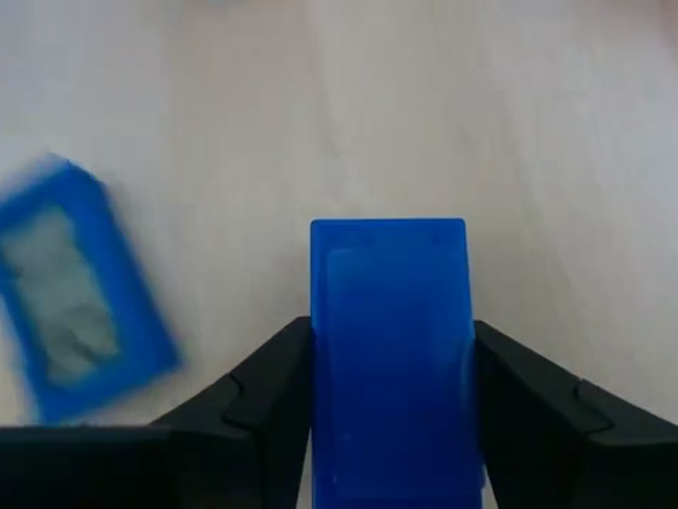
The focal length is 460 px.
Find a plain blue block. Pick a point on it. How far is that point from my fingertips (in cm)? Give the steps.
Where the fingertips would meet: pixel (387, 339), depth ≈ 11.0 cm
Plain blue block: pixel (394, 447), depth ≈ 8.7 cm
Ahead = object depth - fingertip depth = 8.7 - 11.0 = -2.3 cm
Right of the fingertips ≈ -0.1 cm
Down from the fingertips ≈ 1.7 cm
Straight-line distance = sqrt(ahead^2 + right^2 + down^2) = sqrt((-2.3)^2 + (-0.1)^2 + 1.7^2) = 2.9 cm
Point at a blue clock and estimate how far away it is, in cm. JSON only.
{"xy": [96, 348], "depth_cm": 11.6}
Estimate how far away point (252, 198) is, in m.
0.131
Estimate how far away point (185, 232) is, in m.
0.131
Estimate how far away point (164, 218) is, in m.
0.133
